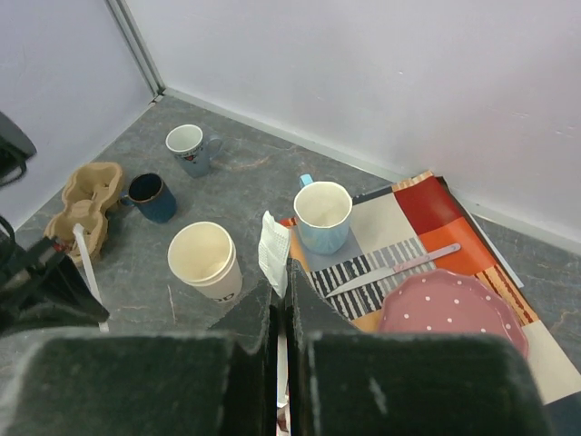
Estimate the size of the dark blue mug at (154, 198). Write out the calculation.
Actual size ≈ 8.9 cm
Edges: (131, 183), (175, 211)
Size in pixels = √((175 - 131)² + (211 - 183)²) = 52 px
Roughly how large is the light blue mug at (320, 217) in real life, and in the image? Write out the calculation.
Actual size ≈ 11.4 cm
Edges: (316, 252), (326, 181)
Size in pixels = √((326 - 316)² + (252 - 181)²) = 72 px
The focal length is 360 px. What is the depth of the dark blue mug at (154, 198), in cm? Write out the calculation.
Depth = focal length · actual size / size in pixels = 360 · 8.9 / 52 = 61.6 cm
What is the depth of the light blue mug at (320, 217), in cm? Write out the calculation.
Depth = focal length · actual size / size in pixels = 360 · 11.4 / 72 = 57.0 cm
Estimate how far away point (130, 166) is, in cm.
74.9
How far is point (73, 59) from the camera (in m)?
0.720
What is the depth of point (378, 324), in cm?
51.8
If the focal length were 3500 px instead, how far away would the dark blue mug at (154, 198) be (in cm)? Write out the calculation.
Depth = focal length · actual size / size in pixels = 3500 · 8.9 / 52 = 599.0 cm
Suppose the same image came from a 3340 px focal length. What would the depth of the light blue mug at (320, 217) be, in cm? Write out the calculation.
Depth = focal length · actual size / size in pixels = 3340 · 11.4 / 72 = 528.8 cm
